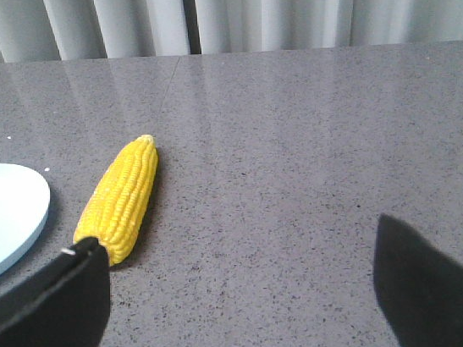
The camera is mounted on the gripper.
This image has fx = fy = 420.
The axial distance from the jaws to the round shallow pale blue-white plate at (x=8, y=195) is 30.1 centimeters.
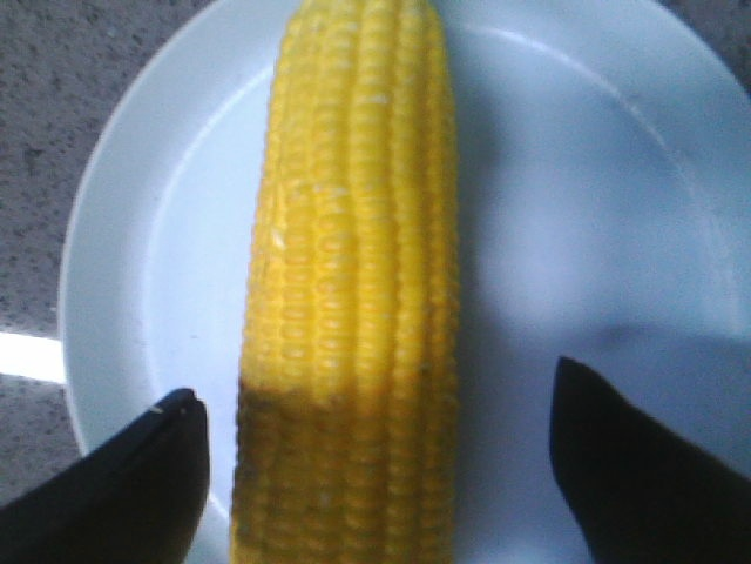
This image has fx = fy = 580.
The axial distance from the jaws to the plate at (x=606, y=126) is 4.2 centimeters.
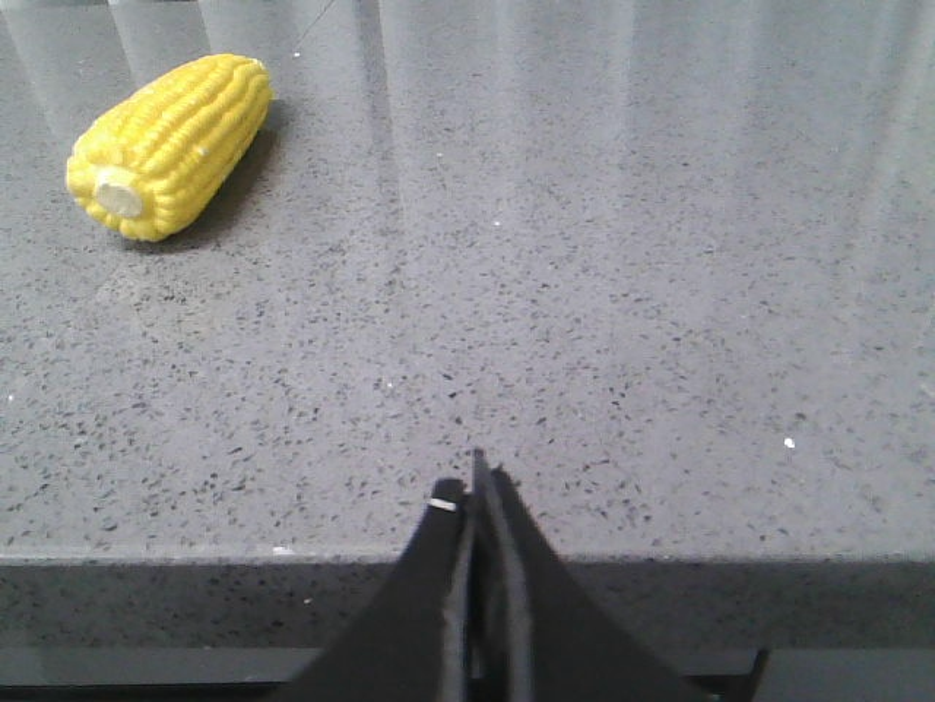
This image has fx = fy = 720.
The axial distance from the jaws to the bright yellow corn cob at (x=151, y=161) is 17.5 centimeters.
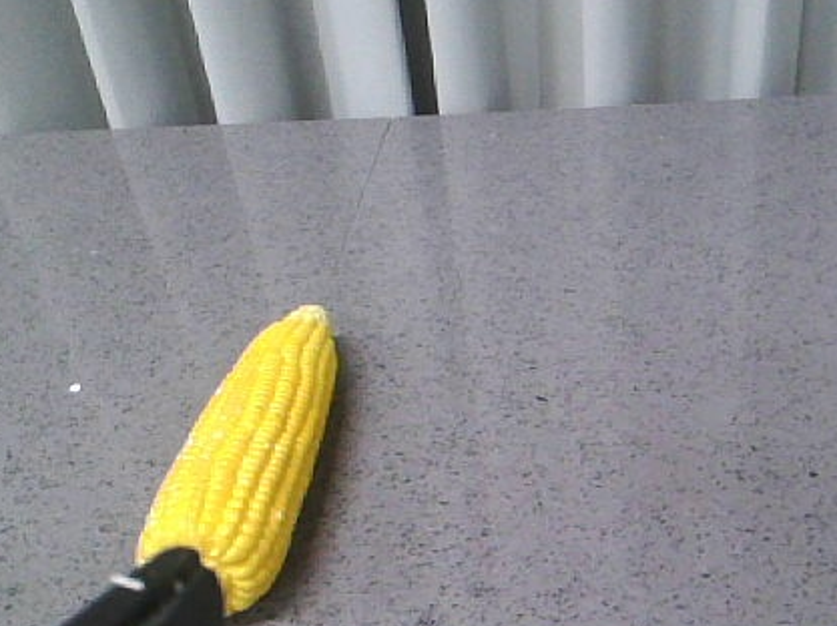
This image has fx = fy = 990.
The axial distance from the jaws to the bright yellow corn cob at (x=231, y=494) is 21.2 centimeters.
